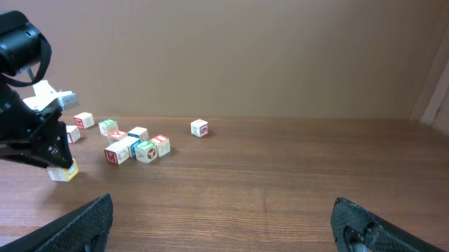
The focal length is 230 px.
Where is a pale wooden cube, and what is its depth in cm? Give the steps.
Position in the image: (85, 122)
Endpoints: (76, 123), (92, 117)
Span in pixels = sqrt((92 - 76)^2 + (123 - 117)^2) = 17 px
True span: about 4.0 cm
Distance from the camera = focal length * true span / span in pixels = 230 * 4.0 / 17 = 54.1 cm
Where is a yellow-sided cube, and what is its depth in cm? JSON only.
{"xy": [61, 174], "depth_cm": 37.8}
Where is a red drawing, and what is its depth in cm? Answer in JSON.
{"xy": [111, 156], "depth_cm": 42.8}
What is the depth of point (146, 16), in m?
0.535
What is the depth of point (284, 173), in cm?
41.0
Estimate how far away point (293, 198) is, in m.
0.354
